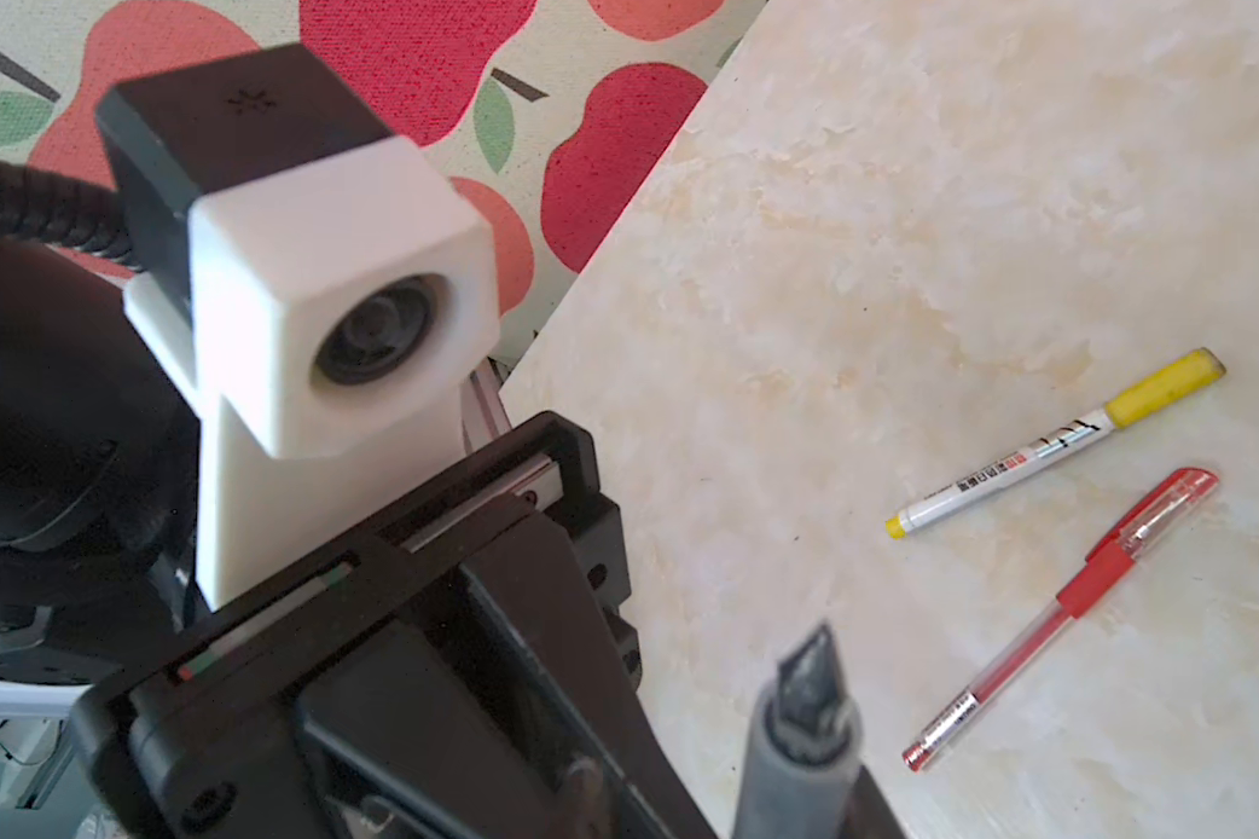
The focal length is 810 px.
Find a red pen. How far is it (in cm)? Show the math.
Position in the image: (1171, 502)
Edges: (904, 756), (1205, 469)
Apparent size = sqrt((1205 - 904)^2 + (756 - 469)^2) = 416 px
True size: about 15.1 cm
Distance from the camera = focal length * true size / apparent size = 810 * 15.1 / 416 = 29.4 cm
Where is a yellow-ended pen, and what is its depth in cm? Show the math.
Position in the image: (1195, 370)
Edges: (892, 536), (1218, 359)
Apparent size = sqrt((1218 - 892)^2 + (536 - 359)^2) = 371 px
True size: about 14.1 cm
Distance from the camera = focal length * true size / apparent size = 810 * 14.1 / 371 = 30.8 cm
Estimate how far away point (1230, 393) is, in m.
0.295
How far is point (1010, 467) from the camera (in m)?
0.331
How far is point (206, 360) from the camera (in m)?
0.104
